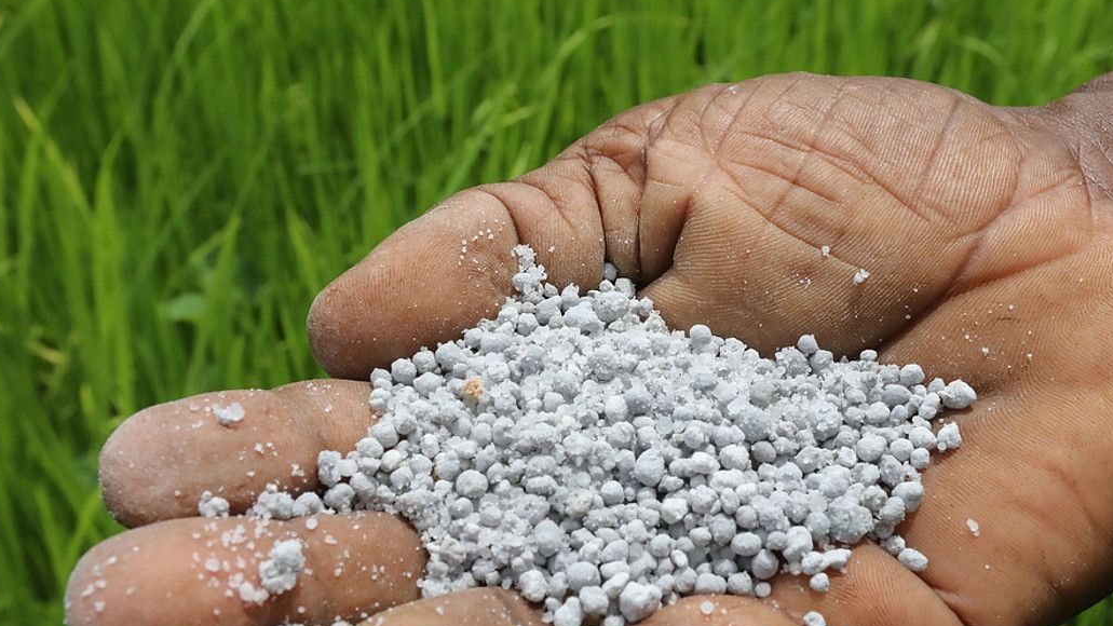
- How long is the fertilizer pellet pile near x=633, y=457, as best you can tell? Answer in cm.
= 9.0
